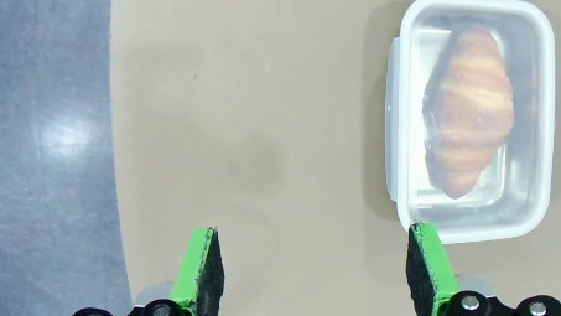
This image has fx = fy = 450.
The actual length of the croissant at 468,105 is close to 13.8 centimeters.
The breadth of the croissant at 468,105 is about 7.9 centimeters.
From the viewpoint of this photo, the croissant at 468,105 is 38.4 centimeters away.
